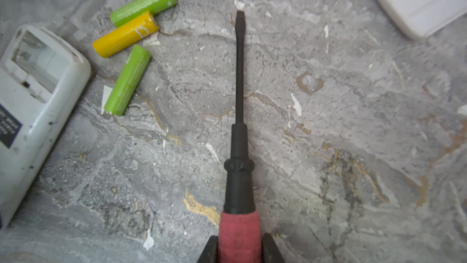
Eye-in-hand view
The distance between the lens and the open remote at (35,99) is 10.8 centimetres.
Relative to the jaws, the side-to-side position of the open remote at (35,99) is 12.4 centimetres to the left.
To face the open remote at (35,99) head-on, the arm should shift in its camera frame up.
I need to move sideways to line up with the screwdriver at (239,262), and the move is 0.1 centimetres to the right.
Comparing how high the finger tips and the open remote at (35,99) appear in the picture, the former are lower.
